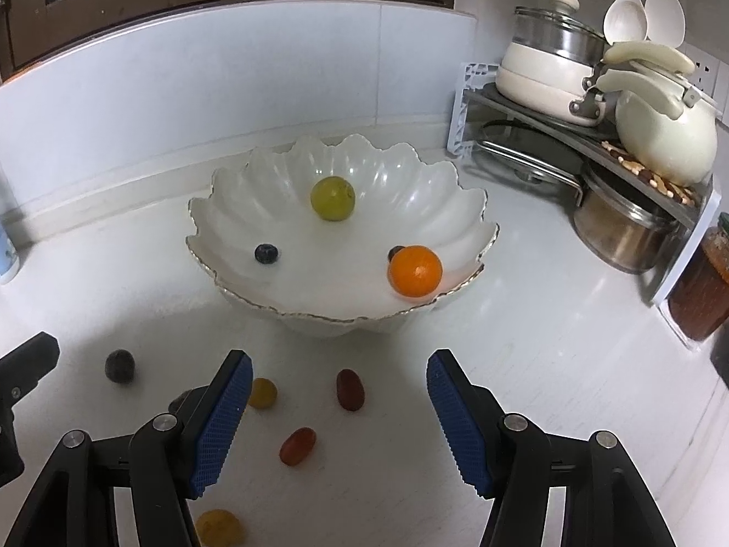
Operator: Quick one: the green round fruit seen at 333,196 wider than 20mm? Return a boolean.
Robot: True
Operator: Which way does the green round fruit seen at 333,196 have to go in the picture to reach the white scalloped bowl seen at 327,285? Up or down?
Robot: Down
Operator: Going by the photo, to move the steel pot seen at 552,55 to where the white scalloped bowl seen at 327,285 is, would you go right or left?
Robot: Left
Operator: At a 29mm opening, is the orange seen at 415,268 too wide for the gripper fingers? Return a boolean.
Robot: True
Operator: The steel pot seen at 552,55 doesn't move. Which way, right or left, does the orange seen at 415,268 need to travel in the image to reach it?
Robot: Right
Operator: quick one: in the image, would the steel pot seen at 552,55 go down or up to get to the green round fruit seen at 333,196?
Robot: Down
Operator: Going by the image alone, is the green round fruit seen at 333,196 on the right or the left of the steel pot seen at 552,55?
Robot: Left
